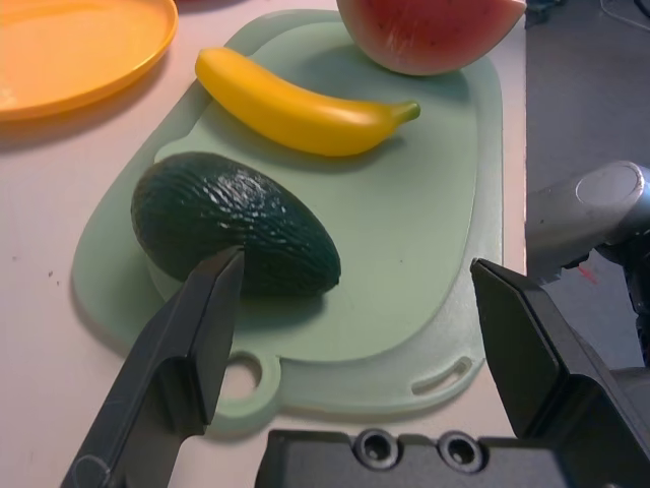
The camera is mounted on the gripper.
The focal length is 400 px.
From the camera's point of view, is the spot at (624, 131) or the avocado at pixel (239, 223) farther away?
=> The spot at (624, 131)
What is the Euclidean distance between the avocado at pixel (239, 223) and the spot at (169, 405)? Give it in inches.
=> 3.3 inches
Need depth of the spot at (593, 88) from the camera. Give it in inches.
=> 54.9 inches
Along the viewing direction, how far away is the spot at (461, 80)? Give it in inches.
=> 11.5 inches
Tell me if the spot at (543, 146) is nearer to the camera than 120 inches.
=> Yep
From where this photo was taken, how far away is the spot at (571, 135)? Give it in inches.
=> 49.4 inches
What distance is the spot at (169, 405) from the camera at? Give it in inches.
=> 3.2 inches
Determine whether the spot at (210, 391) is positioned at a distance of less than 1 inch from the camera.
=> Nope
